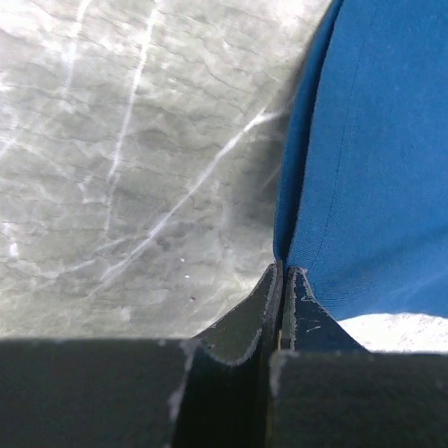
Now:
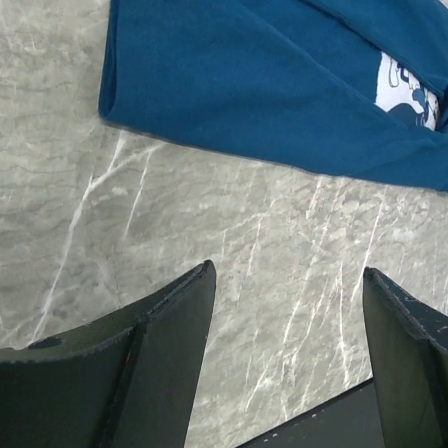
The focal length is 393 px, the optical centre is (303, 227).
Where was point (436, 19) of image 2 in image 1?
out of view
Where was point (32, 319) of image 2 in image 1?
[135, 238]
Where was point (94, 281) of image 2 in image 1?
[210, 224]
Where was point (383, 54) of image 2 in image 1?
out of view
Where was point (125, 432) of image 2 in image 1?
on the gripper
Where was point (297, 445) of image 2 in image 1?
out of view
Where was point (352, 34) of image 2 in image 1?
out of view
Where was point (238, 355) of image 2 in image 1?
hidden
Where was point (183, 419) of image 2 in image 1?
on the gripper
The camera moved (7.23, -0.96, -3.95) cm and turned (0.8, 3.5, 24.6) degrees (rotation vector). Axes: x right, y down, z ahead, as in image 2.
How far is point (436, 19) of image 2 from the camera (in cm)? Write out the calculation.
Match in image 1: out of view, so can't triangulate
Depth ~ 45.0 cm
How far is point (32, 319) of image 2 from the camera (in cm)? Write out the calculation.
Match in image 1: (135, 238)
Lens distortion: small
Corrected for the turn = (135, 238) rotated by (-0.8, -3.5, -24.6) degrees = (128, 320)
Parallax in x = 128 - 32 = 96 px
Pixels from centre = 128 - 303 = -175 px
Depth = (focal length * move right - pixels from centre * move ahead) / parallax = (393 * 7.23 - (-175) * (-3.95)) / 96 = (2841.39 - 691.25) / 96 = 2150.14 / 96 = 22.4 cm
